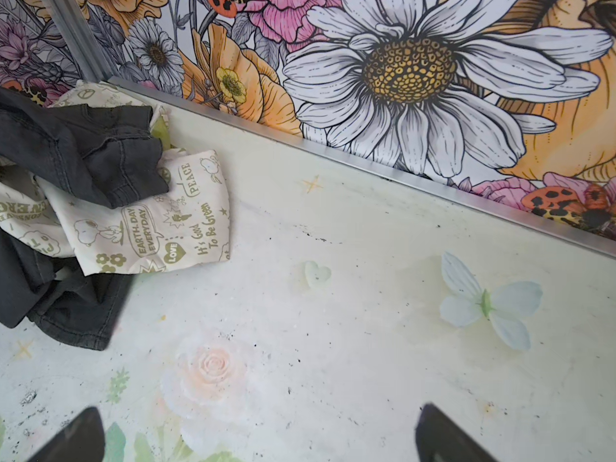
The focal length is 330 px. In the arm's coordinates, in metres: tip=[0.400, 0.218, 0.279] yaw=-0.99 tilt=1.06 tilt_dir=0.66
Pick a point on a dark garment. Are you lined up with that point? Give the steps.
Dark garment: pixel (93, 150)
Going straight down, the gripper lands at: (294, 455)
Offset right in the image: about -0.220 m
Offset up in the image: about 0.294 m
Image right, in the arm's axes = (cos(yaw), sin(yaw)) = (cos(-0.99), sin(-0.99)) = (0.549, -0.836)
Image up, in the arm's axes = (-sin(yaw), cos(yaw)) = (0.836, 0.549)
Move = offset right * image right + offset up * image up = -0.220 * (0.549, -0.836) + 0.294 * (0.836, 0.549) = (0.125, 0.345) m
Goal = tip + move = (0.400, 0.218) + (0.125, 0.345) = (0.525, 0.563) m
Length of the move = sqrt(0.125^2 + 0.345^2) = 0.367 m
Lined up (within 0.02 m)? 0.367 >= 0.02, so no
